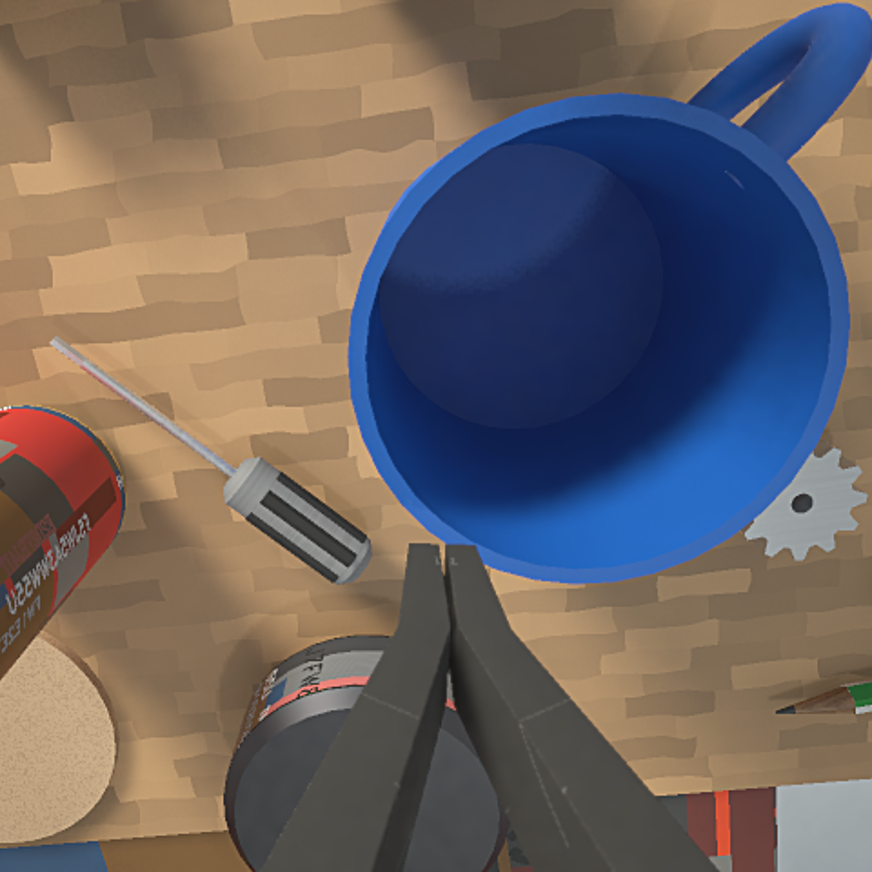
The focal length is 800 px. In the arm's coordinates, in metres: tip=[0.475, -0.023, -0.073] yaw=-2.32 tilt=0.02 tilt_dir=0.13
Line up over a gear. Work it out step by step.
Gear: pixel (811, 505)
Where the gripper would land: (435, 525)
Offset right in the picture ≈ 0.108 m
Offset up in the picture ≈ -0.025 m, ignoring height (the point only appears above the landing spot because of the viewpoint)
Picture right, in the arm's axes = (cos(yaw), sin(yaw)) = (cos(-2.32), sin(-2.32)) = (-0.681, -0.732)
Picture up, in the arm's axes = (-sin(yaw), cos(yaw)) = (0.732, -0.681)
Move = offset right × picture right + offset up × picture up = 0.108 × (-0.681, -0.732) + (-0.025) × (0.732, -0.681) = (-0.092, -0.062) m
New position = tip + move = (0.475, -0.023) + (-0.092, -0.062) = (0.383, -0.085) m
Length of the move = √((-0.092)² + (-0.062)²) = 0.111 m
Lined up to begin with (within 0.02 m)? 0.111 ≥ 0.02, so no
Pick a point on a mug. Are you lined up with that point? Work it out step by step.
Mug: pixel (613, 318)
Where the gripper would land: (435, 525)
Offset right in the picture ≈ 0.050 m
Offset up in the picture ≈ 0.024 m
Picture right, in the arm's axes = (cos(yaw), sin(yaw)) = (cos(-2.32), sin(-2.32)) = (-0.681, -0.732)
Picture up, in the arm's axes = (-sin(yaw), cos(yaw)) = (0.732, -0.681)
Move = offset right × picture right + offset up × picture up = 0.050 × (-0.681, -0.732) + 0.024 × (0.732, -0.681) = (-0.016, -0.053) m
New position = tip + move = (0.475, -0.023) + (-0.016, -0.053) = (0.459, -0.076) m
Length of the move = √((-0.016)² + (-0.053)²) = 0.055 m
Lined up (within 0.02 m)? 0.055 ≥ 0.02, so no
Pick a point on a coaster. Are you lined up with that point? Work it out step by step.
Coaster: pixel (26, 753)
Where the gripper would land: (435, 525)
Offset right in the picture ≈ -0.127 m
Offset up in the picture ≈ -0.125 m
Picture right, in the arm's axes = (cos(yaw), sin(yaw)) = (cos(-2.32), sin(-2.32)) = (-0.681, -0.732)
Picture up, in the arm's axes = (-sin(yaw), cos(yaw)) = (0.732, -0.681)
Move = offset right × picture right + offset up × picture up = -0.127 × (-0.681, -0.732) + (-0.125) × (0.732, -0.681) = (-0.005, 0.178) m
New position = tip + move = (0.475, -0.023) + (-0.005, 0.178) = (0.470, 0.155) m
Length of the move = √((-0.005)² + 0.178²) = 0.178 m
Lined up (within 0.02 m)? 0.178 ≥ 0.02, so no
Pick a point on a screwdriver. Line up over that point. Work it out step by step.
Screwdriver: pixel (264, 495)
Where the gripper would land: (435, 525)
Offset right in the picture ≈ -0.043 m
Offset up in the picture ≈ -0.025 m, ignoring height (the point only appears above the landing spot because of the viewpoint)
Picture right, in the arm's axes = (cos(yaw), sin(yaw)) = (cos(-2.32), sin(-2.32)) = (-0.681, -0.732)
Picture up, in the arm's axes = (-sin(yaw), cos(yaw)) = (0.732, -0.681)
Move = offset right × picture right + offset up × picture up = -0.043 × (-0.681, -0.732) + (-0.025) × (0.732, -0.681) = (0.011, 0.049) m
New position = tip + move = (0.475, -0.023) + (0.011, 0.049) = (0.486, 0.026) m
Length of the move = √(0.011² + 0.049²) = 0.050 m
Lined up to begin with (within 0.02 m)? 0.050 ≥ 0.02, so no
